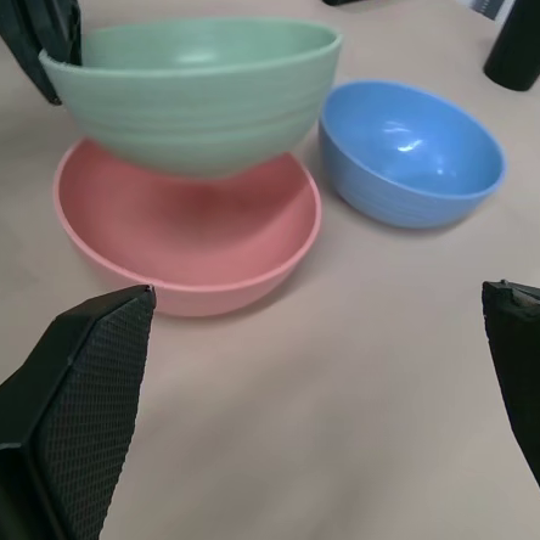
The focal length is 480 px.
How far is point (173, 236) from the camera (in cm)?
28.8
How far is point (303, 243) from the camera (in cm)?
26.0
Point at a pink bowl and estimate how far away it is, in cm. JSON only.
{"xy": [214, 245], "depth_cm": 29.2}
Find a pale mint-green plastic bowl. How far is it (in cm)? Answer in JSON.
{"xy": [185, 96], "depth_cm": 18.4}
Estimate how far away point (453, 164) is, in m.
0.382
